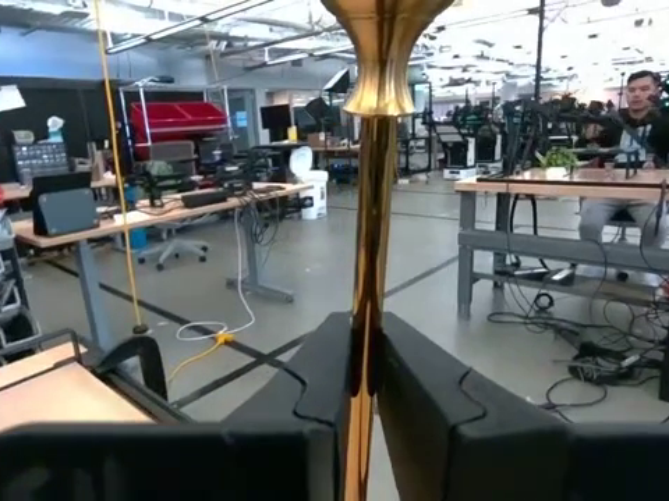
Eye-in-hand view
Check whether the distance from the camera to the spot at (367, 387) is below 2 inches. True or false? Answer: False.
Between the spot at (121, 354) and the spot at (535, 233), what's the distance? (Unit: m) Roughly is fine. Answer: Approx. 2.56 metres.
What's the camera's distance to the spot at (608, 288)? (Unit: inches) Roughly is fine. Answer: Approx. 96 inches.
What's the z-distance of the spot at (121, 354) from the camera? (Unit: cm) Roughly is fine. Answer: Approx. 65 centimetres.
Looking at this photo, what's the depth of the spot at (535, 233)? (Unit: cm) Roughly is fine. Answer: Approx. 271 centimetres.
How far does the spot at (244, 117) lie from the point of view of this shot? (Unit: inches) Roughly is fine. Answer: Approx. 207 inches.
